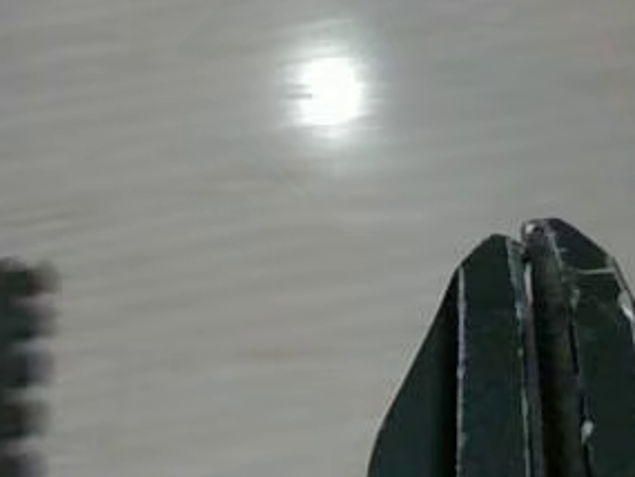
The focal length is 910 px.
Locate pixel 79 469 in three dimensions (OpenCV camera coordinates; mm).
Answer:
(-214, 210, 907)

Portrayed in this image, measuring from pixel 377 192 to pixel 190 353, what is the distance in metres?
0.26

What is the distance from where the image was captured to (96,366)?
0.96 metres

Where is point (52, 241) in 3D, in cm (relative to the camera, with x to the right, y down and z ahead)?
(-28.3, 0.2, 105.7)

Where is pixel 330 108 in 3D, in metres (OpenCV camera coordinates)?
(0.018, -0.156, 1.102)

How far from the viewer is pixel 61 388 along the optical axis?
953mm

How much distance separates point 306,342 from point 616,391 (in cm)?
85.4

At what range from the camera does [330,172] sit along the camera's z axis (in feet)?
3.41

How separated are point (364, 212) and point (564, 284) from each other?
0.91 m

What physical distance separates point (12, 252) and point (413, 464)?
1.04m

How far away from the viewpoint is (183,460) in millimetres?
887

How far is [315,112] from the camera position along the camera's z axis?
110.1 centimetres

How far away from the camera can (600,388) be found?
0.07 metres

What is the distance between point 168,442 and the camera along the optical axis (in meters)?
0.90

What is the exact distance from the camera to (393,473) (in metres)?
0.08

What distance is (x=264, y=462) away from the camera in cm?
86.8
